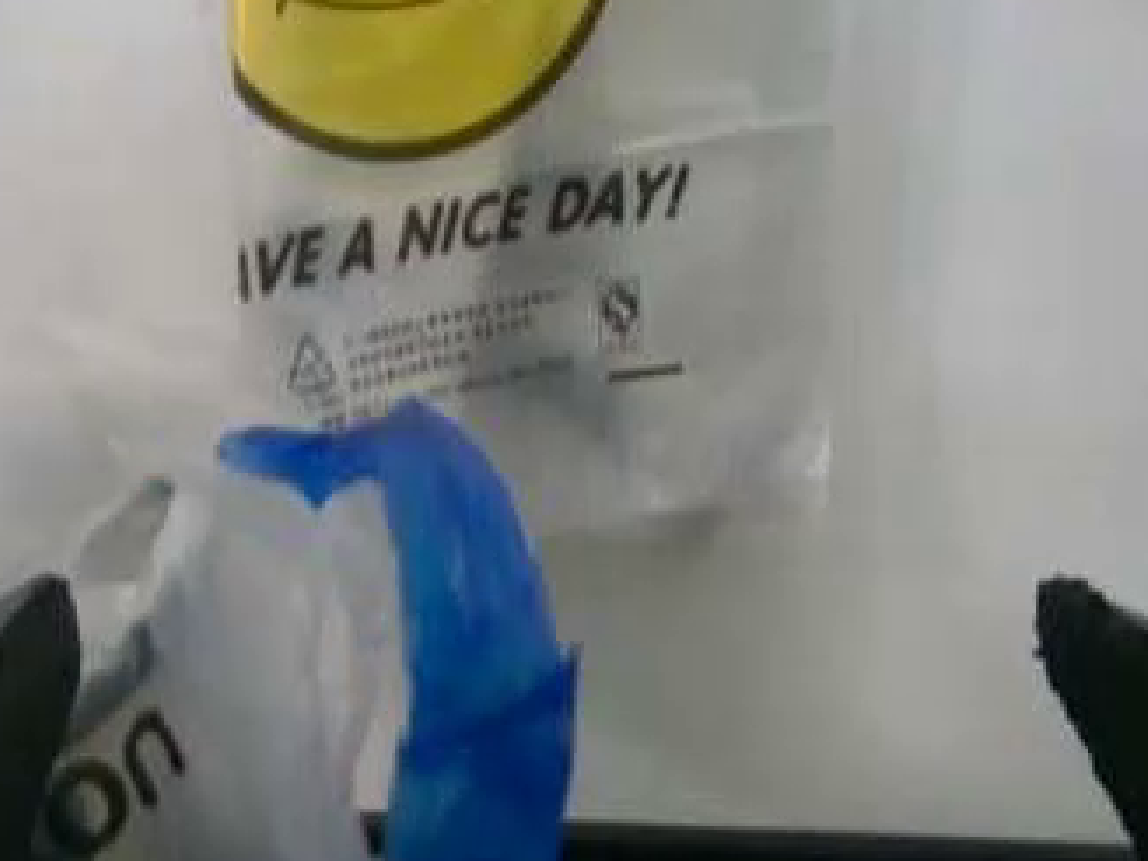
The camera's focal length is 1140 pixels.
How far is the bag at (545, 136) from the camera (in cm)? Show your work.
Physical size ~ 22.0 cm
Edge pixels: (232, 136), (824, 136)
Size in the image = 824 - 232 = 592 px
Distance from the camera = focal length * physical size / size in the image = 1140 * 22.0 / 592 = 42.4 cm
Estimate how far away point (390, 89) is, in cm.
41.8
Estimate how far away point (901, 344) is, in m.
0.460
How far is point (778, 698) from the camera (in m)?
0.537
